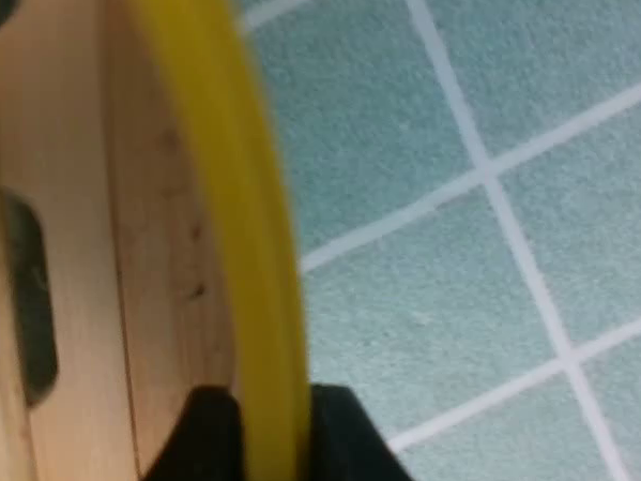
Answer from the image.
The depth of the point at [626, 141] is 156 mm.
The point at [442, 173] and the point at [423, 346] are 30 mm apart.
The depth of the point at [423, 346] is 163 mm.
The z-distance from the camera to the point at [394, 174] is 151 mm.
The camera sees the point at [521, 367] at a depth of 167 mm.
